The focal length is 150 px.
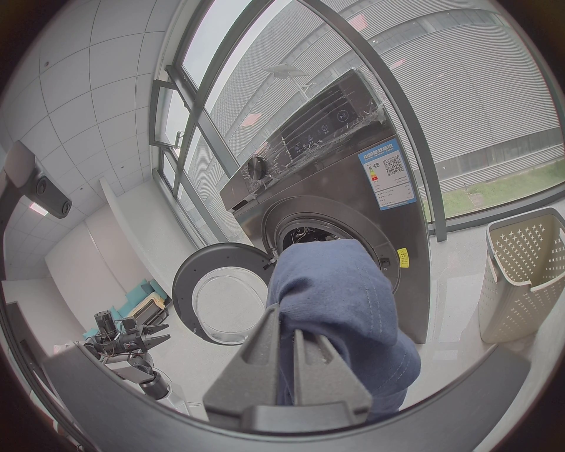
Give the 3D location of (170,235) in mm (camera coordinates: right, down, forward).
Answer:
(-2730, 247, 3184)

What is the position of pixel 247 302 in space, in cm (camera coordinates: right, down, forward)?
(-13.2, 28.5, 52.4)

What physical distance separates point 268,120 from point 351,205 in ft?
3.786

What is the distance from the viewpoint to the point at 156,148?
2.488 m

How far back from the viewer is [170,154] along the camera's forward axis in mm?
2365

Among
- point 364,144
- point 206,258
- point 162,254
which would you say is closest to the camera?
point 364,144

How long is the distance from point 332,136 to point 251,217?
14.97 inches

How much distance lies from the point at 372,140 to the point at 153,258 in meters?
4.059

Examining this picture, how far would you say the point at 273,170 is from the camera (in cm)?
34.5

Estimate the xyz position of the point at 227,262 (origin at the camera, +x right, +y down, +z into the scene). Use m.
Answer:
(-0.198, 0.129, 0.516)

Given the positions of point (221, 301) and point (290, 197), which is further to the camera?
point (221, 301)

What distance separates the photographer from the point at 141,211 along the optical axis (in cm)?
284.2

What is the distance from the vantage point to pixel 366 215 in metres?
0.278

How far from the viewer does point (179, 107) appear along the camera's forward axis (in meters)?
1.549

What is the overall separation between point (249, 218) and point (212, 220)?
2507 mm

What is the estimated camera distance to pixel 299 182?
32.8 centimetres

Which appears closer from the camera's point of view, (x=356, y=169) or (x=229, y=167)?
(x=356, y=169)

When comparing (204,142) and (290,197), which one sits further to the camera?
(204,142)

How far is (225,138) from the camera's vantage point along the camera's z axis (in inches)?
57.65

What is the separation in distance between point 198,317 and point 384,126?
75.4cm

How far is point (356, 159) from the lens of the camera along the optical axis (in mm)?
231

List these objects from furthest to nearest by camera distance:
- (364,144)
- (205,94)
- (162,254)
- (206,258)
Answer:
(162,254)
(205,94)
(206,258)
(364,144)

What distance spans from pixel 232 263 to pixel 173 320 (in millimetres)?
2327
